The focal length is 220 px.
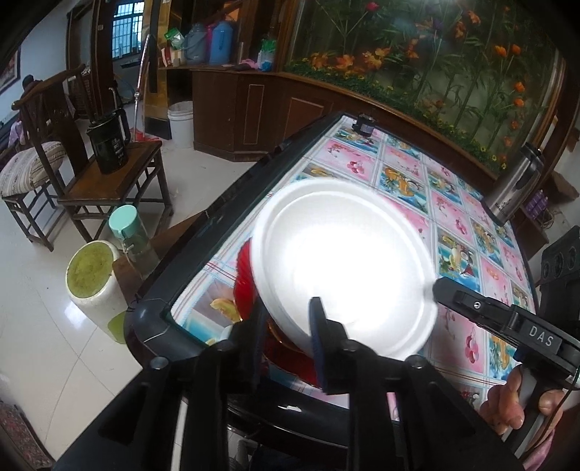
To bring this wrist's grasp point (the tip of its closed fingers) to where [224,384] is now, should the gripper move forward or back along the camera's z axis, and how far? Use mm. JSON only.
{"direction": "back", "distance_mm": 66}

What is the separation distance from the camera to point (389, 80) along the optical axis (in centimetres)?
86.8

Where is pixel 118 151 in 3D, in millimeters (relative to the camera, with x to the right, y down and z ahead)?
(-610, -335, 582)

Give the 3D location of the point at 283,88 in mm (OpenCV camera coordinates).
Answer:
(-25, -906, 1074)

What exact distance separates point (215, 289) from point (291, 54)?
53.72 inches

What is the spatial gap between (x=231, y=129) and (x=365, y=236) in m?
1.36

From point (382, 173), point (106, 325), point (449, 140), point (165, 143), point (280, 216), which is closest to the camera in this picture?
point (280, 216)

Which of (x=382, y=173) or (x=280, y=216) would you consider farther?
(x=382, y=173)

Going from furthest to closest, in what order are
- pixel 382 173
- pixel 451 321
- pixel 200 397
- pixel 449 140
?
pixel 449 140
pixel 382 173
pixel 451 321
pixel 200 397

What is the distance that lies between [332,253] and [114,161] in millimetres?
839

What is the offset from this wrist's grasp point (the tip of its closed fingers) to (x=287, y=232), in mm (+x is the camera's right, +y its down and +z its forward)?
(0, -43, 19)

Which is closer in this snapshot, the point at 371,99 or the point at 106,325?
the point at 106,325

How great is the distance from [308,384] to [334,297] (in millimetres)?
83

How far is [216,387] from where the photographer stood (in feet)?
0.18

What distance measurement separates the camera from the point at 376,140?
0.52m

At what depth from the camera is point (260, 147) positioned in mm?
1420

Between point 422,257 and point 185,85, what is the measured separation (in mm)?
1896

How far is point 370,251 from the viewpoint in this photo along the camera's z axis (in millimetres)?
168

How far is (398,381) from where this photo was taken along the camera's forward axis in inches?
2.53

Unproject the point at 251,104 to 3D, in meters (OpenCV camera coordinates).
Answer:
(-0.222, -0.839, 1.147)

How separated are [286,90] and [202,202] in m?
0.82

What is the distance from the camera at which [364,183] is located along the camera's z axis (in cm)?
37.0

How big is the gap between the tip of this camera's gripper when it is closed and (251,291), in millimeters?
44

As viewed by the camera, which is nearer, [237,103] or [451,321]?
[451,321]

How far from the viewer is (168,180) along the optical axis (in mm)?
1223

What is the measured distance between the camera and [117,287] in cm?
48.3

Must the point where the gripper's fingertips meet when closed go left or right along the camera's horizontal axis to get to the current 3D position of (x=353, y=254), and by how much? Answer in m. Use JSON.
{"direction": "right", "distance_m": 0.050}
